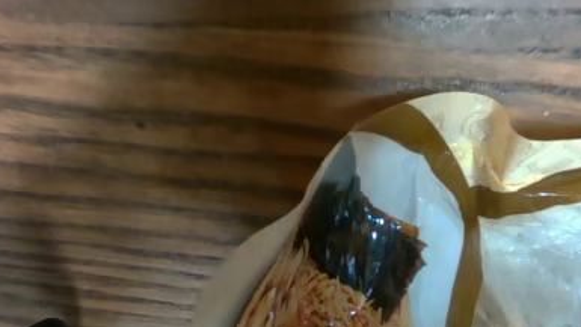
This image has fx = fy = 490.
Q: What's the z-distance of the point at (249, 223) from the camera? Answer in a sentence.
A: The z-distance from the camera to the point at (249, 223) is 3.7 in.
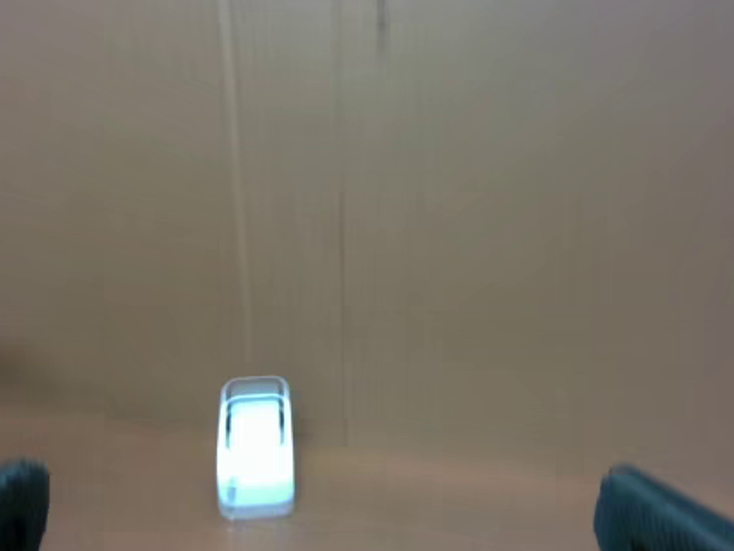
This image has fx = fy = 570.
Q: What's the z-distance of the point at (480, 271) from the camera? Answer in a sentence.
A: The z-distance from the camera to the point at (480, 271) is 27.2 in.
